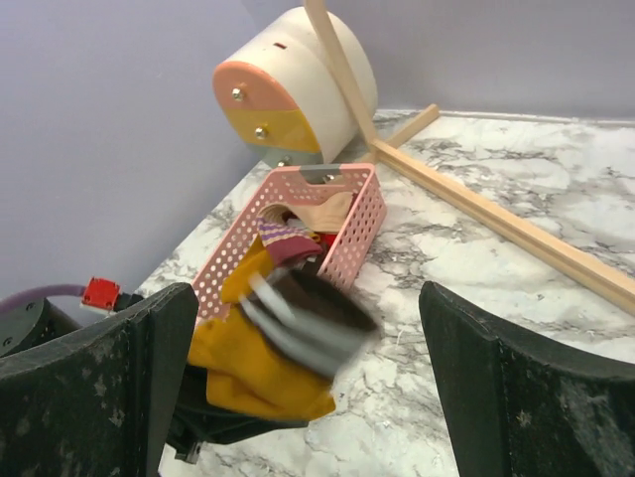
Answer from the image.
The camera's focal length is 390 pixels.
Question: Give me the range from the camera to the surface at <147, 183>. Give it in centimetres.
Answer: 79.0 centimetres.

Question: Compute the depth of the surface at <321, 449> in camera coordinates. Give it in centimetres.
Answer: 41.7 centimetres.

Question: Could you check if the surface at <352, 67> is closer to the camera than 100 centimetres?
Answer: Yes.

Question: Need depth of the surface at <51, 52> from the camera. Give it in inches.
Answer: 24.9 inches.

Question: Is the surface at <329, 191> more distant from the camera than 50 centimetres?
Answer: Yes.

